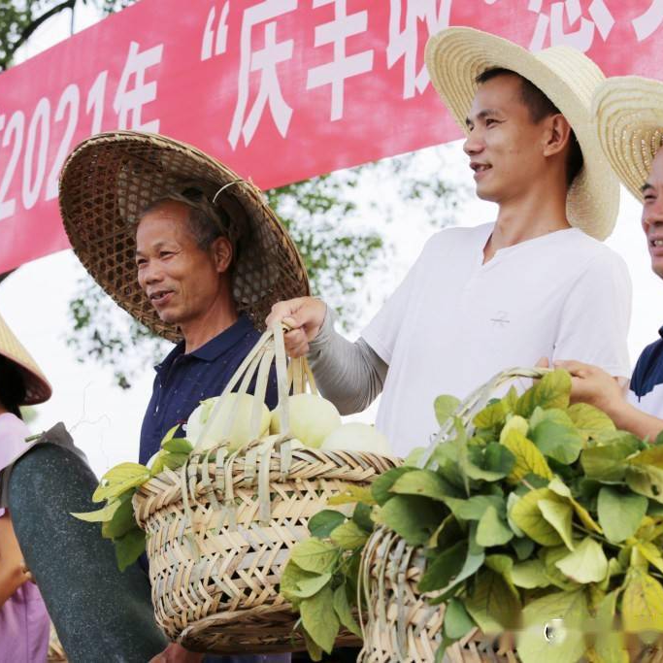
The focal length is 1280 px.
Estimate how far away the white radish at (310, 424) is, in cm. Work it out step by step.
Edges: (278, 406), (337, 428)
True size ≈ 9.8 cm
Size in the image = √((337 − 278)² + (428 − 406)²) = 63 px
Distance = focal length × true size ÷ size in the image = 1280 × 9.8 ÷ 63 = 199.1 cm
